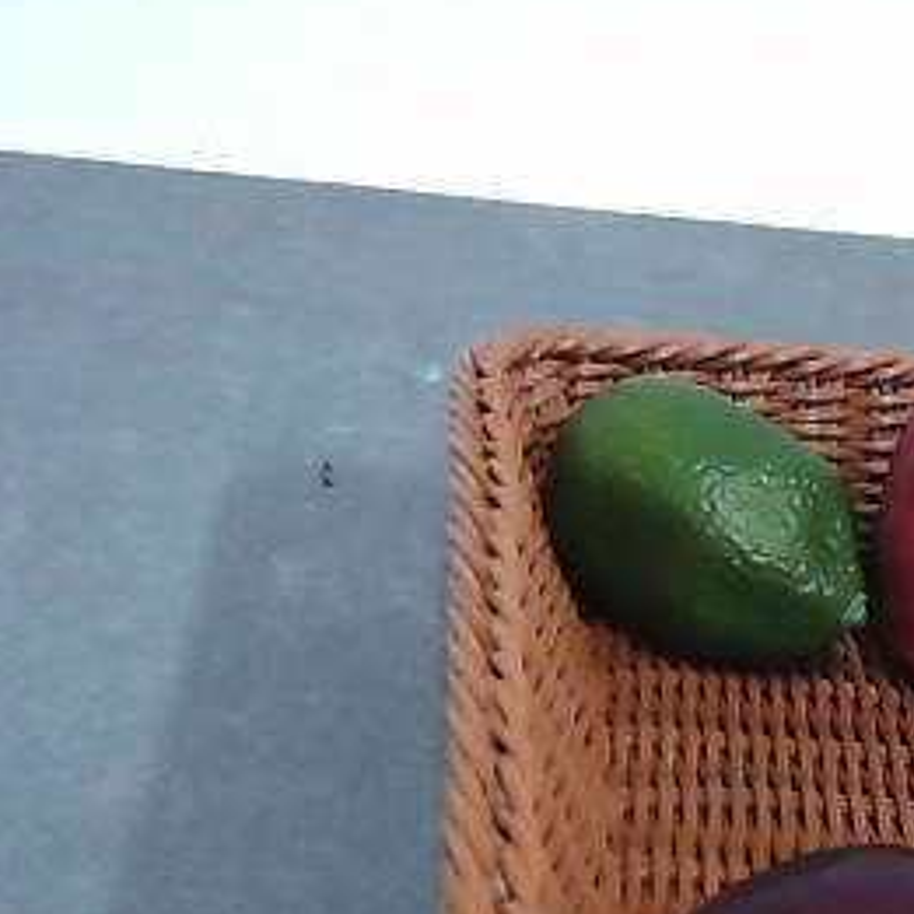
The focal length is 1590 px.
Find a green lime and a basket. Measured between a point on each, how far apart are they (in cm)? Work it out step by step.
Green lime: at (698, 520), depth ≈ 34.9 cm
Basket: at (621, 775), depth ≈ 33.6 cm
Gap across the image ≈ 5.8 cm
Depth gap = 34.9 - 33.6 = 1.3 cm
Distance = √(gap across the image² + depth gap²) = √(5.8² + 1.3²) = 5.9 cm
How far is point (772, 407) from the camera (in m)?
0.41
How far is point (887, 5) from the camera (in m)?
0.68
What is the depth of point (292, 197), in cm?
67.6
